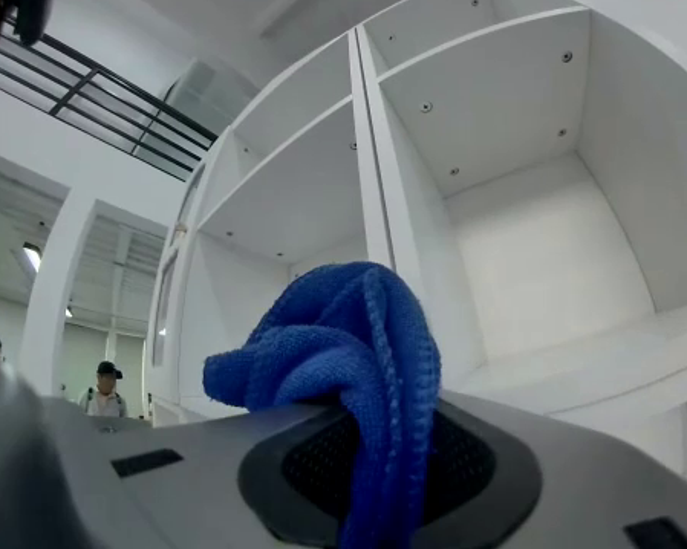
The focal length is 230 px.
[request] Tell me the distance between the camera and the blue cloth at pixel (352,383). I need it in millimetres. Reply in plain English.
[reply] The depth of the blue cloth at pixel (352,383) is 75 millimeters.
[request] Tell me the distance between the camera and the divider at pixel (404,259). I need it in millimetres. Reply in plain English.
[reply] The depth of the divider at pixel (404,259) is 128 millimeters.
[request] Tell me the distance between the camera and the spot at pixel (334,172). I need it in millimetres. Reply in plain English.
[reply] The depth of the spot at pixel (334,172) is 330 millimeters.
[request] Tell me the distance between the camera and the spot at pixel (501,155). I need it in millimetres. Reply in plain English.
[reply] The depth of the spot at pixel (501,155) is 278 millimeters.
